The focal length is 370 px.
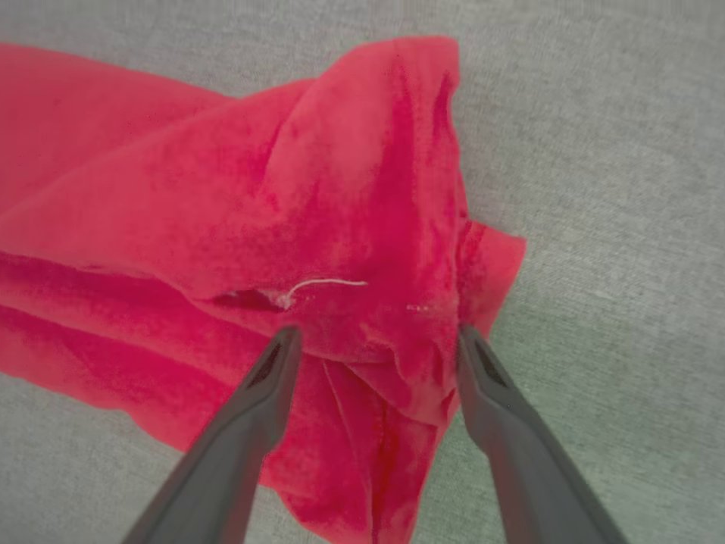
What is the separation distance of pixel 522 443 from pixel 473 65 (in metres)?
0.125

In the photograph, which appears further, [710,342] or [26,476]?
[26,476]

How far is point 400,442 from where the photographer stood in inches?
4.64

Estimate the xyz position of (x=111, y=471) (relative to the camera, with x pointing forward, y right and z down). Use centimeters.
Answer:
(15.1, -10.3, 8.2)

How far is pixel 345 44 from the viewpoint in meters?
0.139

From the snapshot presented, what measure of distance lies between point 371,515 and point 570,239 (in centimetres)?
11.2

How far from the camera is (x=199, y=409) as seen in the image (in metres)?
0.131

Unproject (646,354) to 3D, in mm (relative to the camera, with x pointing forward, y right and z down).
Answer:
(119, 93, 27)

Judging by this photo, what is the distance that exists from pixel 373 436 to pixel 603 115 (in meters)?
0.133

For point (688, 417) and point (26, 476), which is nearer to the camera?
point (688, 417)

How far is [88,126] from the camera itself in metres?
0.136

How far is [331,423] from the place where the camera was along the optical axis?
12.2cm

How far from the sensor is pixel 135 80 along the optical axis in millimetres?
139

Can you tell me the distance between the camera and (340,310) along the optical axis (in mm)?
111

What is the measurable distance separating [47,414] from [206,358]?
0.302ft

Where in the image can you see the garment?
[185, 204]

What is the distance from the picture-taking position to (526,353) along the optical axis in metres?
0.124
